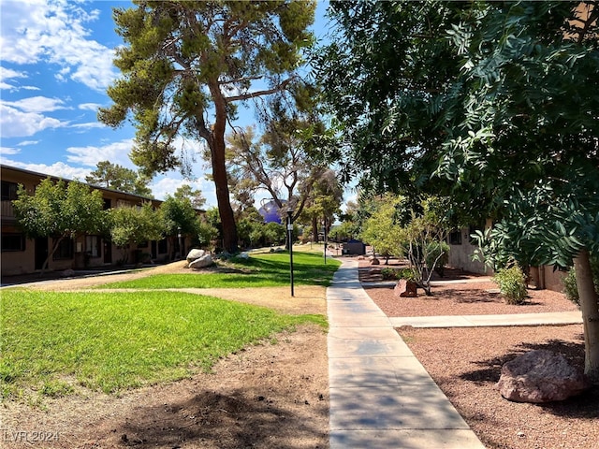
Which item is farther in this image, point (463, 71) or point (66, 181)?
point (66, 181)

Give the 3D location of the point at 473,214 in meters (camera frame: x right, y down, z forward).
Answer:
(1.98, -0.11, 5.07)

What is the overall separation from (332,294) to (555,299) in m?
6.25

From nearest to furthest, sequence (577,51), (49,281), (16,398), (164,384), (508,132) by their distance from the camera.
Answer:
(577,51) → (508,132) → (16,398) → (164,384) → (49,281)

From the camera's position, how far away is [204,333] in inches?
289

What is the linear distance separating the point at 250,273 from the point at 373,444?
1693cm

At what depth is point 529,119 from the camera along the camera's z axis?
3.31 meters

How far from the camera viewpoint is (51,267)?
85.8 feet

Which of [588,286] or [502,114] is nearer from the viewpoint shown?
[502,114]

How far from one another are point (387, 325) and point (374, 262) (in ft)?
69.0

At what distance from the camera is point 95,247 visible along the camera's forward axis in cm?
3164

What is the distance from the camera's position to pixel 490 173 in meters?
3.21

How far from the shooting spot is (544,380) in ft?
14.4

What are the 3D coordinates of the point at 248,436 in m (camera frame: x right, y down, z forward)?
(-0.44, 1.83, 3.85)

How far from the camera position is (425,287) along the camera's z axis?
13.6 m

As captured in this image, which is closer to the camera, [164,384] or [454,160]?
[454,160]

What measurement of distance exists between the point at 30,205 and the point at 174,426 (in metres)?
21.6

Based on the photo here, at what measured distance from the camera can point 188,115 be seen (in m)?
19.5

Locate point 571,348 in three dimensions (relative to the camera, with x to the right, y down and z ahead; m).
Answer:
(3.99, 1.82, 6.53)

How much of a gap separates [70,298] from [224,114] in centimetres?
1449

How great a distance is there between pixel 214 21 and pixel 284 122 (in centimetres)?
566

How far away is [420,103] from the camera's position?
155 inches

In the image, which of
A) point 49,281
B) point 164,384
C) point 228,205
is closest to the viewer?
point 164,384
